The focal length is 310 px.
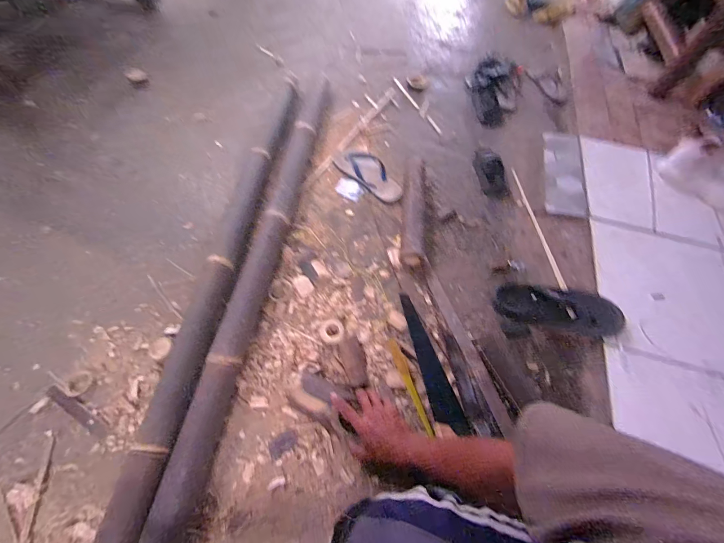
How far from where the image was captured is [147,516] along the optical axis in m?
0.52

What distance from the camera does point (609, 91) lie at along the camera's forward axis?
1.27m

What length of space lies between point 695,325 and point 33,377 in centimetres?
151.8

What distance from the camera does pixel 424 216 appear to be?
3.058 feet

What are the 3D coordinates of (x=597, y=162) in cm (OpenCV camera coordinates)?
(78.6, -36.4, 103.6)

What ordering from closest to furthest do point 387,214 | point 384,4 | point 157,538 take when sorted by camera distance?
point 157,538
point 387,214
point 384,4

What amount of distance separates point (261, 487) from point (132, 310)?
1.685 ft

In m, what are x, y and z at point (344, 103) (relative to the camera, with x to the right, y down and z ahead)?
(-0.067, -0.640, 1.181)

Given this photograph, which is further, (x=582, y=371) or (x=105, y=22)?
(x=105, y=22)

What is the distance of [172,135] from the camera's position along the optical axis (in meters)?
1.12

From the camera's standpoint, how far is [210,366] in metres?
0.65

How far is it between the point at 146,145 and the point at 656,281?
1.63 metres

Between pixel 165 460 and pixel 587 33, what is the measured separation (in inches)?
88.89

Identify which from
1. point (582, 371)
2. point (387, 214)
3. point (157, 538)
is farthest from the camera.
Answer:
point (387, 214)

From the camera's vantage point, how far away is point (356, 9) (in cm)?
155.6

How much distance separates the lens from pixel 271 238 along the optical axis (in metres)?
0.85

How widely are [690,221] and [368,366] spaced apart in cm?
108.4

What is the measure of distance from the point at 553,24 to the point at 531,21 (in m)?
0.14

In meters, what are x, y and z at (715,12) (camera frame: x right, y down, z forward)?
(1.229, -0.900, 1.081)

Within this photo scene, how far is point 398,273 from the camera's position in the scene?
86.6 centimetres

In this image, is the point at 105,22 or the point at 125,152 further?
the point at 105,22

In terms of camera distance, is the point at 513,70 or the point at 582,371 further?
the point at 513,70

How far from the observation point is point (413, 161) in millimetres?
1074
